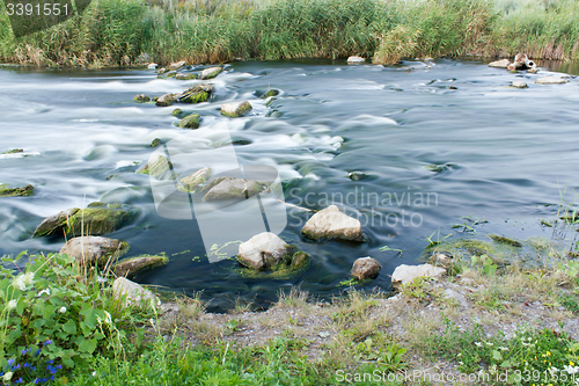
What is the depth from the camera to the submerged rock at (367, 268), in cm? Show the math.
Edge pixels: (351, 268), (380, 268)
Real span across the view ≈ 25.4 cm
Span in the image = 380 - 351 = 29 px
Focal length ≈ 400 px
Depth = focal length · real span / span in the image = 400 · 25.4 / 29 = 350.3 cm
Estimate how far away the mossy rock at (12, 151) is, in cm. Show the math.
Edge pixels: (2, 153), (23, 151)
Real span across the view ≈ 38.6 cm
Span in the image = √((23 - 2)² + (153 - 151)²) = 21 px
Depth = focal length · real span / span in the image = 400 · 38.6 / 21 = 735.2 cm
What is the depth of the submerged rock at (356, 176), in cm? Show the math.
Edge pixels: (347, 176), (368, 176)
Real span across the view ≈ 30.3 cm
Span in the image = 368 - 347 = 21 px
Depth = focal length · real span / span in the image = 400 · 30.3 / 21 = 577.1 cm
